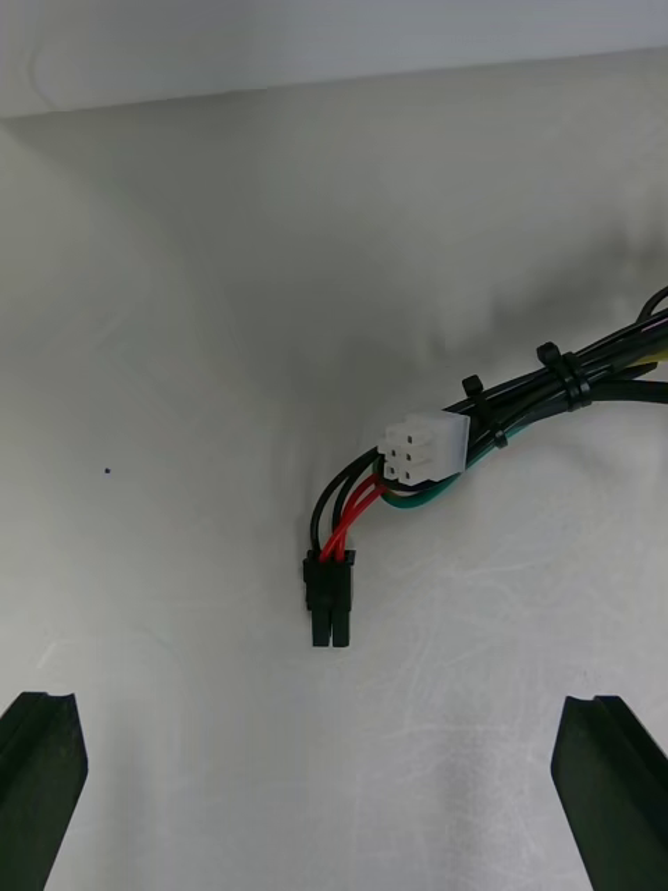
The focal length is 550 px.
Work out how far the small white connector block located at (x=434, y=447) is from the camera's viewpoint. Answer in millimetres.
About 123 mm.
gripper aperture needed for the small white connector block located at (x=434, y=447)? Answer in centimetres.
About 2.0 cm.
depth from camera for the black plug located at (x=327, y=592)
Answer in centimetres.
About 15.3 cm.
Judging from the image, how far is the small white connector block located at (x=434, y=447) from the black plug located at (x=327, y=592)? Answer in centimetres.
About 5.6 cm.
